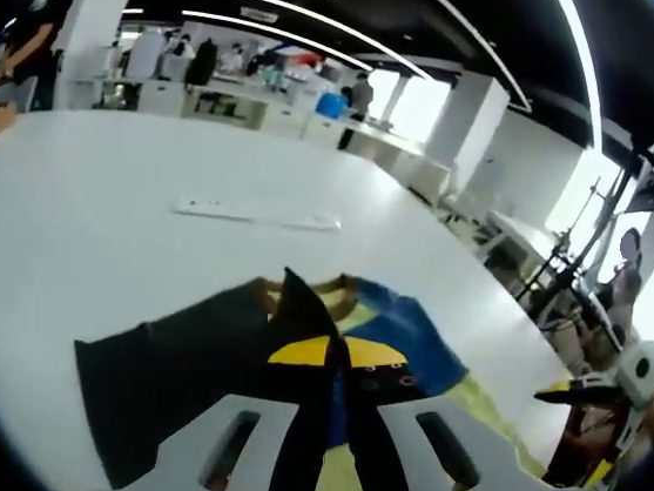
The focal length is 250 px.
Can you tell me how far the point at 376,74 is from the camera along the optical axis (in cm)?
522.3

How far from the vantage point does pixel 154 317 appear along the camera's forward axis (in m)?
0.19

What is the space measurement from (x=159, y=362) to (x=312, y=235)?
0.31 metres

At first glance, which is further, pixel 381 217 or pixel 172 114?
pixel 172 114

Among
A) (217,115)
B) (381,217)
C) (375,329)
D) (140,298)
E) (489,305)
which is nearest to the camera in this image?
(140,298)

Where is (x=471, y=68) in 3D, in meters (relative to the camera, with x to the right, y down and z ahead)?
(2.638, -3.215, 3.136)

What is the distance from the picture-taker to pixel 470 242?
91.42 inches

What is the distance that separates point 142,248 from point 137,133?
494 millimetres

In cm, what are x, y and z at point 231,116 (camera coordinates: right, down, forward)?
(-185.0, -243.7, 408.5)

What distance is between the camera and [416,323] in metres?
0.32

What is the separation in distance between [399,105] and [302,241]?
583.2cm

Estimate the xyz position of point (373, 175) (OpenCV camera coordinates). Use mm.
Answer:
(179, -266, 915)

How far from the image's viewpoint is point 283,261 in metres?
0.34

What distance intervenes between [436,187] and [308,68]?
4.01 meters

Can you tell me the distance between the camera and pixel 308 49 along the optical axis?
4545 millimetres

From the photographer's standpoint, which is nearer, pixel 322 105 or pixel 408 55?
pixel 322 105

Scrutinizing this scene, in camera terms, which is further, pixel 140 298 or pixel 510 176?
pixel 510 176

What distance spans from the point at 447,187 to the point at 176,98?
135.30 inches

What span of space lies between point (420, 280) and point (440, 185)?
10.332ft

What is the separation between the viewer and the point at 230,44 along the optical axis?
391.2 cm

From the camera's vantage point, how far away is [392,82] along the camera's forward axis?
193.22 inches

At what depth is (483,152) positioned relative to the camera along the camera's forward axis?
3672 mm

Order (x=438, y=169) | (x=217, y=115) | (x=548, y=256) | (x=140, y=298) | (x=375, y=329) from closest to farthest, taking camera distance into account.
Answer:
(x=140, y=298)
(x=375, y=329)
(x=548, y=256)
(x=438, y=169)
(x=217, y=115)
